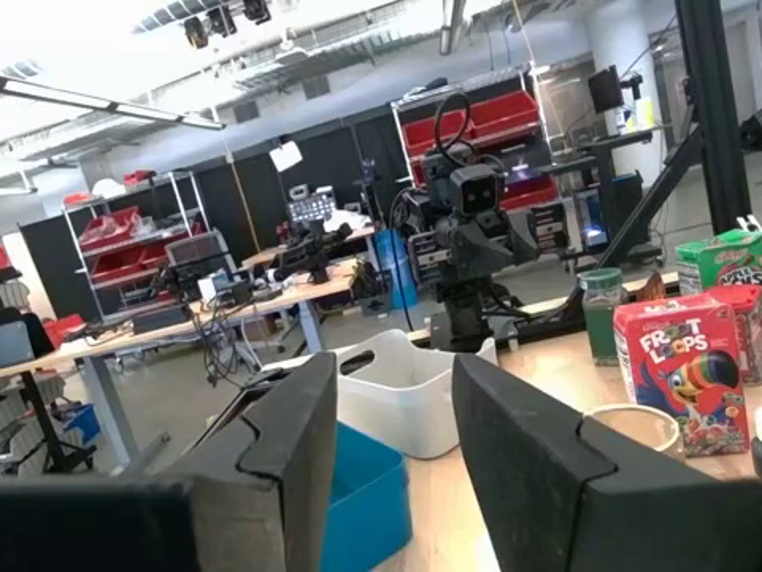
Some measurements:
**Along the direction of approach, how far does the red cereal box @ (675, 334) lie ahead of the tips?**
0.269 m.

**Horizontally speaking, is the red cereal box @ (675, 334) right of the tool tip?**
Yes.

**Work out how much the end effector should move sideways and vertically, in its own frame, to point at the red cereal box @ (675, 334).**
Right 0.243 m and down 0.113 m.

